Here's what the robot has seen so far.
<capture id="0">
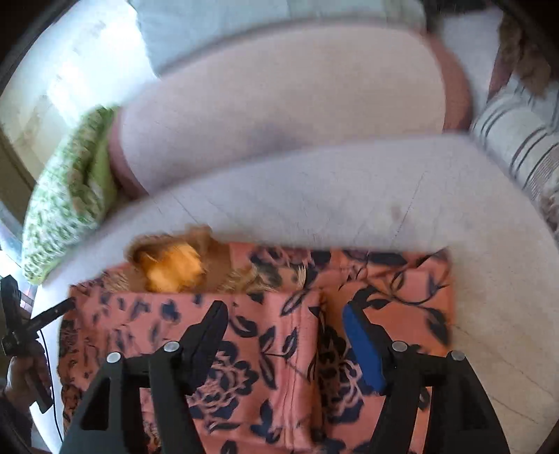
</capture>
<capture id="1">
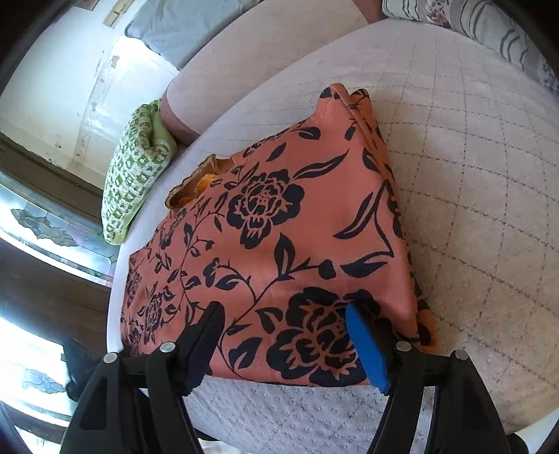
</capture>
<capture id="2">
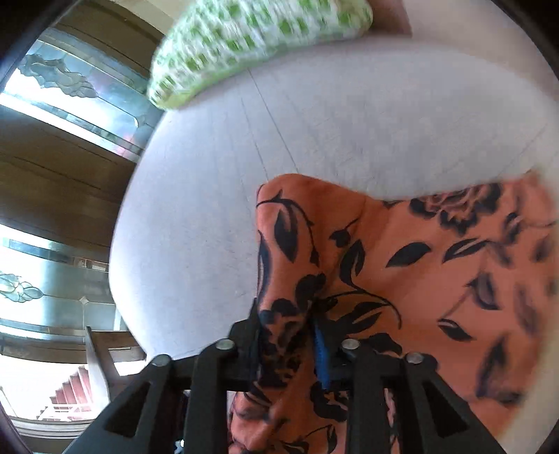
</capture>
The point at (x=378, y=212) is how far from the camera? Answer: 6.2 inches or so.
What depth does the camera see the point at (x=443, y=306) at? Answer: About 5.2 inches.
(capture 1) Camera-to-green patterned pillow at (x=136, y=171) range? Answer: It's roughly 23.1 inches from the lens.
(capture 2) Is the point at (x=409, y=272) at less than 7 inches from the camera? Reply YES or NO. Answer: YES
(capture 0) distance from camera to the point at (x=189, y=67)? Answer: Looks like 11.3 inches.
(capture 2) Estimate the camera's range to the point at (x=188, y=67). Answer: I'd estimate 12.7 inches.
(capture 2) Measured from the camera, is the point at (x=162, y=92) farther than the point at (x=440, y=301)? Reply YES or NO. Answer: YES
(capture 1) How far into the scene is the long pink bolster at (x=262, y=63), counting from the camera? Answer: Somewhere near 17.8 inches.
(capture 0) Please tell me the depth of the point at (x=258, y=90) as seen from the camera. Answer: 11.5 inches.
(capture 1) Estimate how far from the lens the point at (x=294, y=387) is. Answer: The point at (x=294, y=387) sits about 5.1 inches away.
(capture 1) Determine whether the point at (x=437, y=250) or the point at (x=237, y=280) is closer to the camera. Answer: Looks like the point at (x=437, y=250).
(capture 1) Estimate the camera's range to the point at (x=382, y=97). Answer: That's 6.9 inches.
